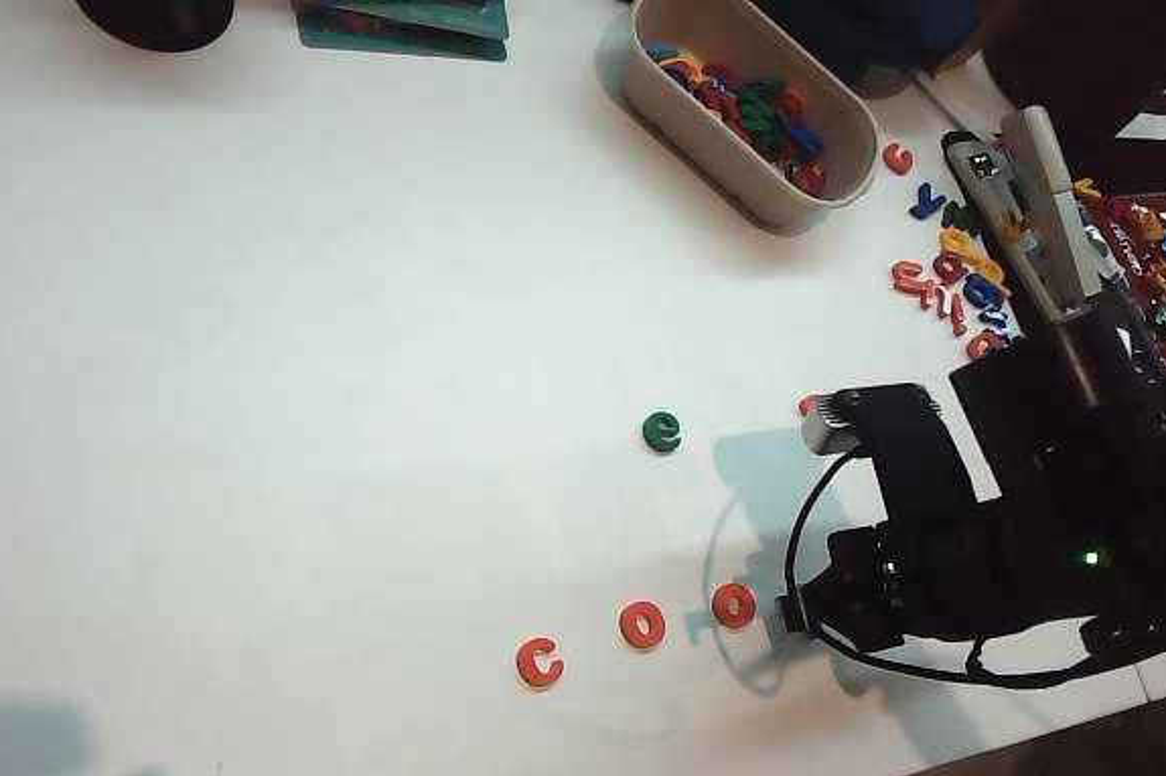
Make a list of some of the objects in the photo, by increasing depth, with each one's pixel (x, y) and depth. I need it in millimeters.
1. red letter o: [641, 625], 488 mm
2. red letter o: [735, 604], 512 mm
3. beige plastic bin: [735, 33], 634 mm

